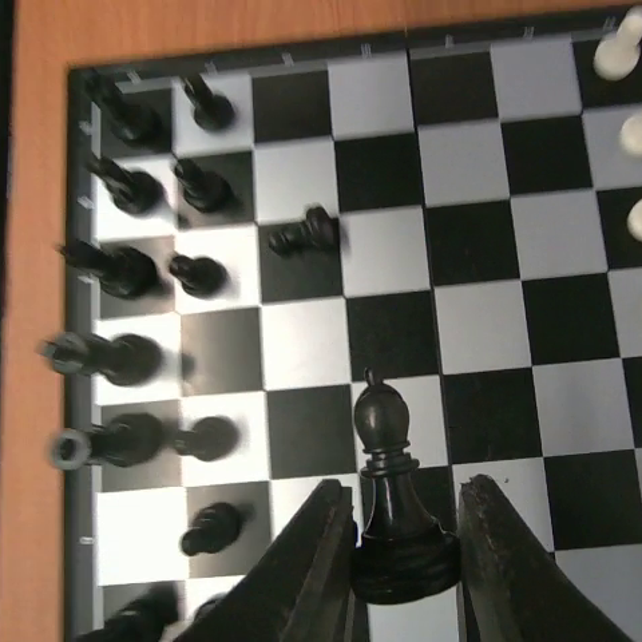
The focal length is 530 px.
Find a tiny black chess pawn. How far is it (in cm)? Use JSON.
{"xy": [211, 107], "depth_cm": 19.5}
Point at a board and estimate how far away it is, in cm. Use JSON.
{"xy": [487, 281], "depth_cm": 19.1}
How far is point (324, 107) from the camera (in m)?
0.205
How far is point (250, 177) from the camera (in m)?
0.202
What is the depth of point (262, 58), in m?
0.210
